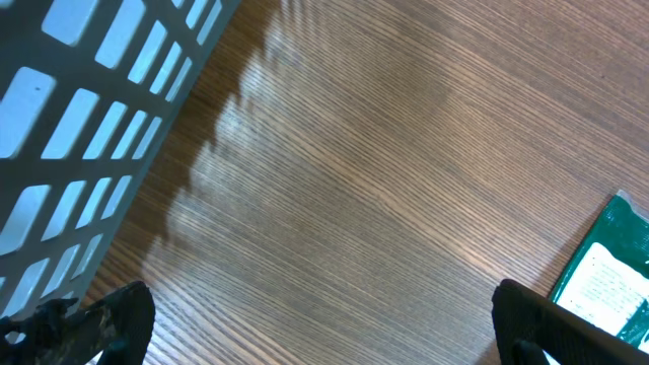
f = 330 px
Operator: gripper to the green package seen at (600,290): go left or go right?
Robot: right
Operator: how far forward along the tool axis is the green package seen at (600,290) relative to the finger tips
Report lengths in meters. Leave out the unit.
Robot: 0.108
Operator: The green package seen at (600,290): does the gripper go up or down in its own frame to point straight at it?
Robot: down
